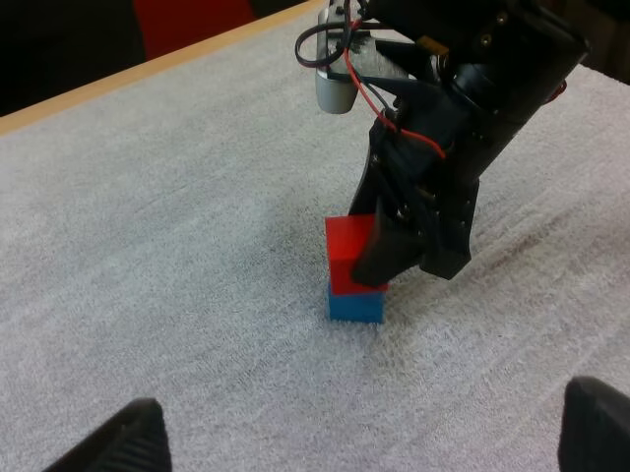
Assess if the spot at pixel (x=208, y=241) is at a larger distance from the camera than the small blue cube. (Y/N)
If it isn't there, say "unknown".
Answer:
Y
